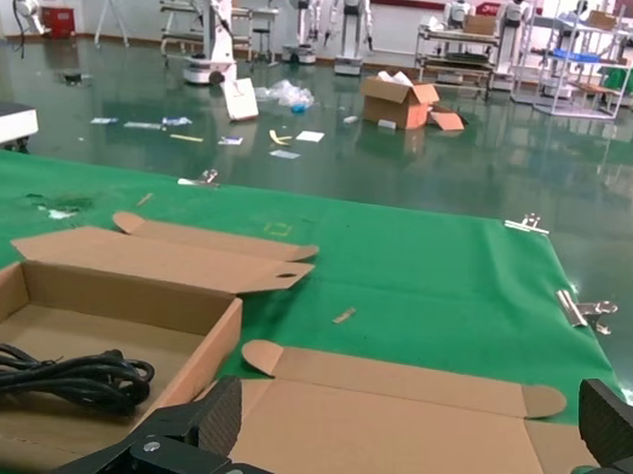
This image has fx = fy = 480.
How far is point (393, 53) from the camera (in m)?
7.334
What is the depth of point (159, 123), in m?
3.937
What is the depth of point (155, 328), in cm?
49.3
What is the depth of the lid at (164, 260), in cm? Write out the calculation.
Actual size ≈ 32.0 cm
Opposite edges: (26, 238), (295, 282)
Apparent size = √((295 − 26)² + (282 − 238)²) = 273 px
Depth = focal length × actual size / apparent size = 480 × 32.0 / 273 = 56.3 cm
